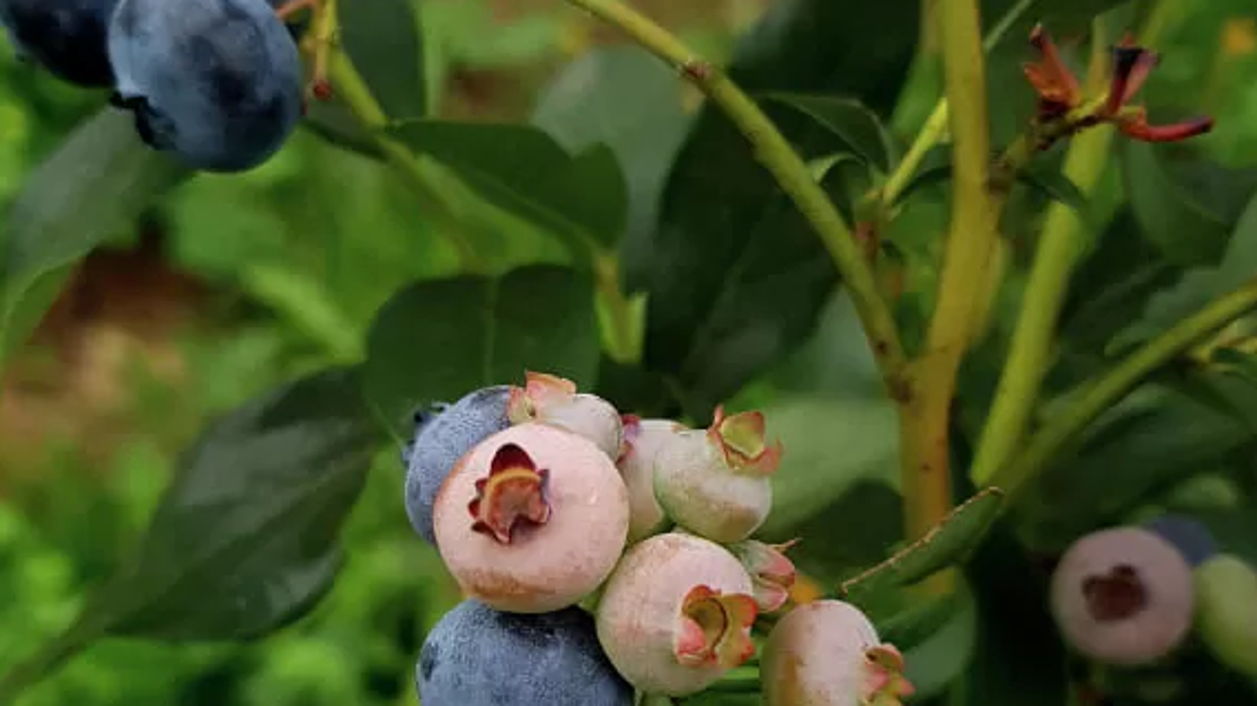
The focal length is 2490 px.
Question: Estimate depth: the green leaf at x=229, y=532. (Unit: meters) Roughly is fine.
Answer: 0.21 meters.

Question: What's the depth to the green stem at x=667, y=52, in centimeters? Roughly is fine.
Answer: 17 centimeters.

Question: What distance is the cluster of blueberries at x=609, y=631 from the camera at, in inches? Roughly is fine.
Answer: 6 inches.

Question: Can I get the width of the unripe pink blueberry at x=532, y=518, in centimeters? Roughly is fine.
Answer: 1 centimeter.

